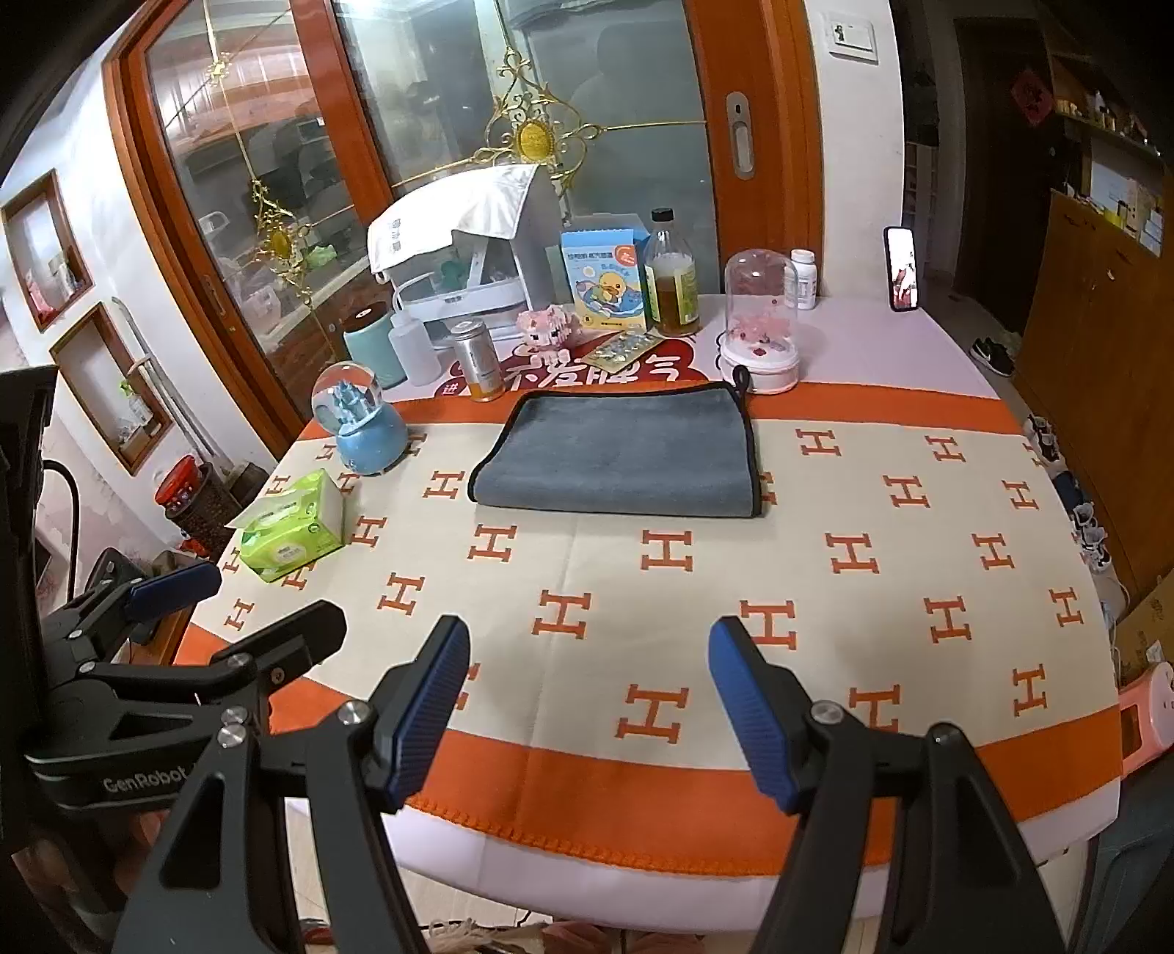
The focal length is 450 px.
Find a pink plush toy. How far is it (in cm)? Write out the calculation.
Location: (548, 329)
Edge pixels: (524, 342), (575, 330)
Size in pixels = sqrt((575 - 524)**2 + (342 - 330)**2) = 52 px
True size ~ 7.7 cm
Distance from the camera = focal length * true size / size in pixels = 450 * 7.7 / 52 = 66.6 cm
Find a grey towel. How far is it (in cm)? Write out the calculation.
Location: (666, 452)
Edge pixels: (492, 449), (754, 449)
Size in pixels = 754 - 492 = 262 px
True size ~ 29.5 cm
Distance from the camera = focal length * true size / size in pixels = 450 * 29.5 / 262 = 50.7 cm
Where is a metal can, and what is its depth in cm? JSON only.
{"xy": [475, 349], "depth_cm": 56.1}
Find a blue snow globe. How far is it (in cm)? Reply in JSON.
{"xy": [368, 432], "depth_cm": 52.2}
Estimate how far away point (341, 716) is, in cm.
7.6
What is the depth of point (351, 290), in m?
1.098
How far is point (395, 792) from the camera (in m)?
0.065
